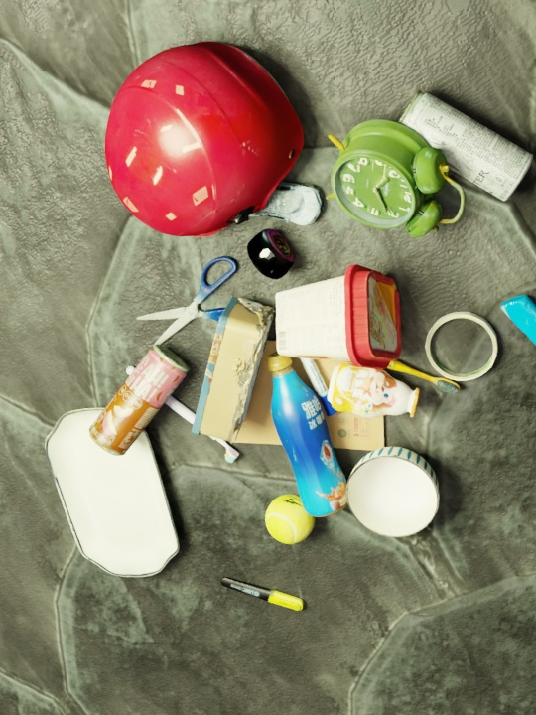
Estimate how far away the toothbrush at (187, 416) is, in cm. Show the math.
Edges: (128, 366), (236, 459)
Actual size across the view ≈ 19.1 cm
Size in pixels = √((236 − 128)² + (459 − 366)²) = 143 px
Focal length ≈ 910 px
Distance from the camera = focal length × actual size / size in pixels = 910 × 19.1 / 143 = 121.5 cm
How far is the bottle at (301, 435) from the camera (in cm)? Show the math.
Edges: (275, 354), (329, 515)
Actual size across the view ≈ 21.4 cm
Size in pixels = √((329 − 275)² + (515 − 354)²) = 170 px
Distance from the camera = focal length × actual size / size in pixels = 910 × 21.4 / 170 = 114.6 cm
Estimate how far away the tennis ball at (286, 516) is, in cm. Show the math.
Edges: (289, 494), (289, 545)
Actual size across the view ≈ 6.8 cm
Size in pixels = 545 − 494 = 51 px
Distance from the camera = focal length × actual size / size in pixels = 910 × 6.8 / 51 = 121.3 cm
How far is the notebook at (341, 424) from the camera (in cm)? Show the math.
Edges: (231, 440), (384, 440)
Actual size across the view ≈ 19.8 cm
Size in pixels = 384 − 231 = 153 px
Distance from the camera = focal length × actual size / size in pixels = 910 × 19.8 / 153 = 117.8 cm
